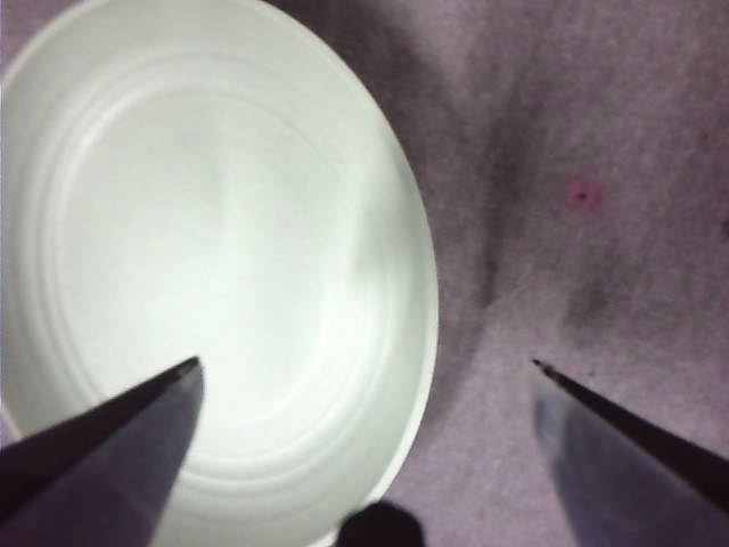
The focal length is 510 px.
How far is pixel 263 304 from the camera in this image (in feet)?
0.627

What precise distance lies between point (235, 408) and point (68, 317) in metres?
0.091

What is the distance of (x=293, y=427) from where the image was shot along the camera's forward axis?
19.4 centimetres

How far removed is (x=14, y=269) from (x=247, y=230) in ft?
0.425

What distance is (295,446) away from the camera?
0.639ft

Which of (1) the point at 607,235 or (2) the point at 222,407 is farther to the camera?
(2) the point at 222,407

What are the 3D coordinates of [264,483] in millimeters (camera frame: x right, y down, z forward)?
(-43, 83, 202)

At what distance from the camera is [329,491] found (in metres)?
0.191

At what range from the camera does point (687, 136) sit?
0.448 ft

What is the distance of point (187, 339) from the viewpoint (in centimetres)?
20.6

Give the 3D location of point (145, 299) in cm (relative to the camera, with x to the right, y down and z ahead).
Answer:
(-9.4, 1.1, 21.2)

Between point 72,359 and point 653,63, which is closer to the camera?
point 653,63

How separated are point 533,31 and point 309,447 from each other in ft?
0.518

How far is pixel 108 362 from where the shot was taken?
224 mm

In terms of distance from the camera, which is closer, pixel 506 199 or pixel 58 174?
pixel 506 199

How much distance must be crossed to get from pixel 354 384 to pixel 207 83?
121 millimetres

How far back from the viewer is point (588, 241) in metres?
0.149

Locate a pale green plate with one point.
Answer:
(216, 228)
